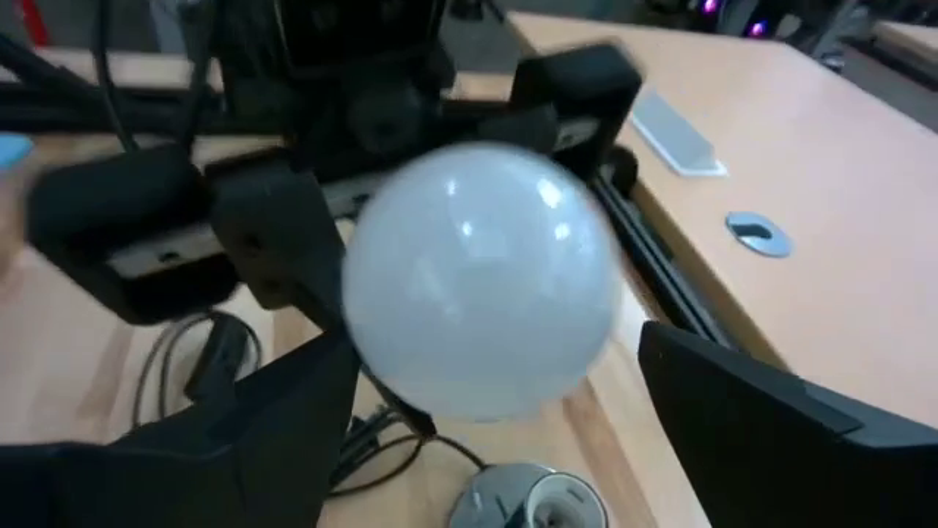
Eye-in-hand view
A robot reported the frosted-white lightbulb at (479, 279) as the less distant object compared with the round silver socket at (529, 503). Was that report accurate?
Yes
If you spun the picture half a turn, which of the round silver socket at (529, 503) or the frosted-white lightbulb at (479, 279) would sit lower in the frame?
The frosted-white lightbulb
